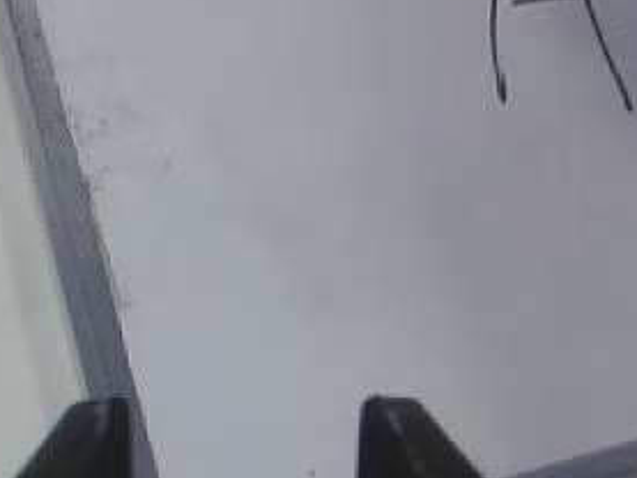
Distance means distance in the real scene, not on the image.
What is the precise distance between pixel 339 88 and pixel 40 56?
119mm

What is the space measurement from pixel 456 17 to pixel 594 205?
0.095 m

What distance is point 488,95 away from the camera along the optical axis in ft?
1.512

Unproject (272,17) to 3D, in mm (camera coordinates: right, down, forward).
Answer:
(-19, -90, 455)

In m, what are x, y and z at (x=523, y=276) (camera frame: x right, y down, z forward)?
(0.077, 0.014, 0.439)

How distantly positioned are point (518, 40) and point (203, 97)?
0.439 ft

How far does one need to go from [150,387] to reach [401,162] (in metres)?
0.131

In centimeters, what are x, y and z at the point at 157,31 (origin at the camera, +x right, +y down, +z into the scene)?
(-6.4, -8.3, 44.5)

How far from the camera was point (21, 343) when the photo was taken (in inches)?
15.65

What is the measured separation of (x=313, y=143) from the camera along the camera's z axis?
0.440m

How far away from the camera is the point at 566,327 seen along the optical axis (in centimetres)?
43.5

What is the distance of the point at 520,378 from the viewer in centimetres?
42.6

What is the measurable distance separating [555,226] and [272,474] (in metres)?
0.147

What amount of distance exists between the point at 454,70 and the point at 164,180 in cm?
12.8

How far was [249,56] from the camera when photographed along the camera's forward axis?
1.469 ft

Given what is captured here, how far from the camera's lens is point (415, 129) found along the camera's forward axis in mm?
450

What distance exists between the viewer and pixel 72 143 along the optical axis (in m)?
0.423

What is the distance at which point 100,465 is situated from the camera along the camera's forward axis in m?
0.099
